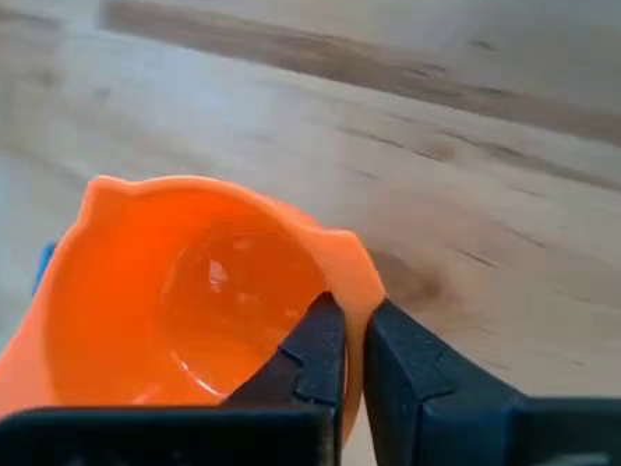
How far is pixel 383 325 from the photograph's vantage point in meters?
0.084

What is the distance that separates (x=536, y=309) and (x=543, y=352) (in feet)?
0.047

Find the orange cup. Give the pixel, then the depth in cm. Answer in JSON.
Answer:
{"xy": [189, 309], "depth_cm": 14.0}

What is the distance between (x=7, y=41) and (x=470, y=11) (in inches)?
13.46

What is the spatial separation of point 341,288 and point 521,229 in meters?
0.083

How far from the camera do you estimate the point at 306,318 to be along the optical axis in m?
0.087

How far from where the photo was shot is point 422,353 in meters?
0.072

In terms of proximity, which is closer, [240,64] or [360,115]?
[360,115]

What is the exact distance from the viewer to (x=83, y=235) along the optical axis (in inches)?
4.46

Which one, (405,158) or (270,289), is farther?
(405,158)

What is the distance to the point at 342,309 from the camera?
9.3 cm

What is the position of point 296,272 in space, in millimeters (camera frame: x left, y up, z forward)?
(4, -12, 131)

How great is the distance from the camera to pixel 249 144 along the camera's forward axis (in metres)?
0.209

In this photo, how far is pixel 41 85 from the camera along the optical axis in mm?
309

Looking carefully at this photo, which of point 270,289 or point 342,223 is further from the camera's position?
point 342,223

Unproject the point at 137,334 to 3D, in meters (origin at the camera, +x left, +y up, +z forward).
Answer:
(0.052, -0.030, 0.133)

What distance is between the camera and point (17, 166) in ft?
1.099

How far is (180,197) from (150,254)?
0.075ft
